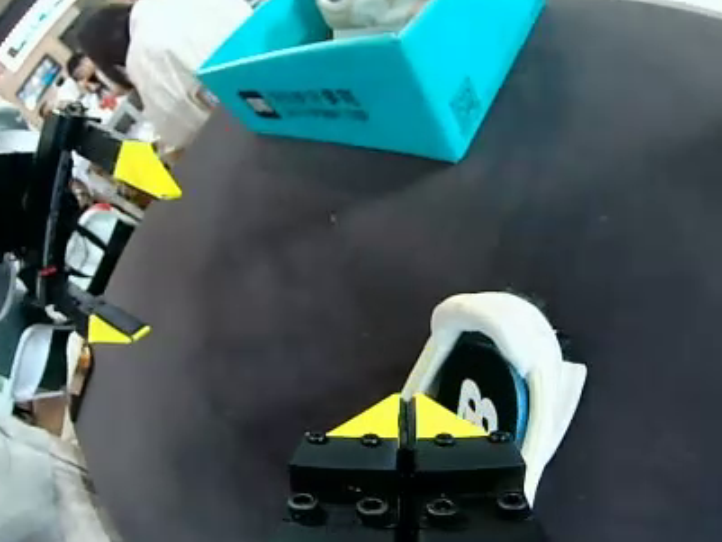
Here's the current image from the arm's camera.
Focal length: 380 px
Input: What's the z-distance of the spot at pixel (224, 492) from the camera?
A: 315 mm
B: 153 mm
Output: A
Input: What's the z-distance of the spot at pixel (456, 114) from the camera?
A: 81 mm
B: 192 mm
C: 125 mm
D: 294 mm
Output: D
Input: What's the z-distance of the spot at pixel (243, 175) from the camera?
A: 874 mm
B: 293 mm
C: 506 mm
Output: C
Input: What's the z-distance of the spot at pixel (200, 222) from the camera?
A: 1204 mm
B: 517 mm
C: 789 mm
Output: B
